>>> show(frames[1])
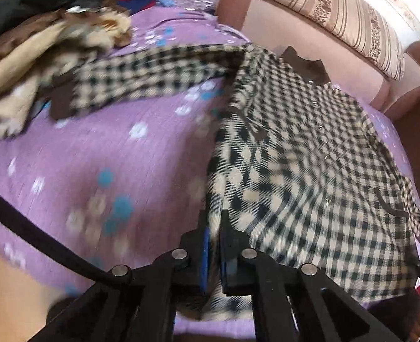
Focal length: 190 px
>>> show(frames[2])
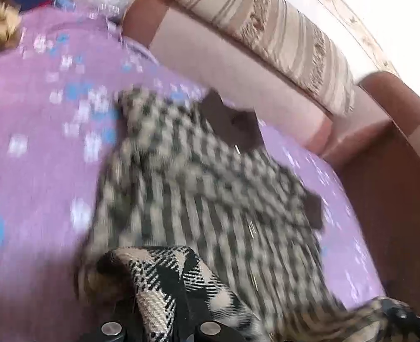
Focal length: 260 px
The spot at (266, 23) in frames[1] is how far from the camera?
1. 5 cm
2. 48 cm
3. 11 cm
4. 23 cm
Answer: 2. 48 cm
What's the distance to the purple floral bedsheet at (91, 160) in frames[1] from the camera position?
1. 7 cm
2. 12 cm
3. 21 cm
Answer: 3. 21 cm
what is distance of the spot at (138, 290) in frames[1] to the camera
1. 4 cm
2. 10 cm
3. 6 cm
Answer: 3. 6 cm
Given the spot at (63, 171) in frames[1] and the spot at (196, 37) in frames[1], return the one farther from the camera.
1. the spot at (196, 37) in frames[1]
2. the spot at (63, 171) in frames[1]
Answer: 1. the spot at (196, 37) in frames[1]
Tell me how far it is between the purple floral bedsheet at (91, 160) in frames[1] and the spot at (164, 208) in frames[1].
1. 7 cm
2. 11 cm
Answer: 2. 11 cm
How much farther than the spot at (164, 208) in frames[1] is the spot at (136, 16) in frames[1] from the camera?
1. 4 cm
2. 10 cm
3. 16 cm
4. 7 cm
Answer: 3. 16 cm
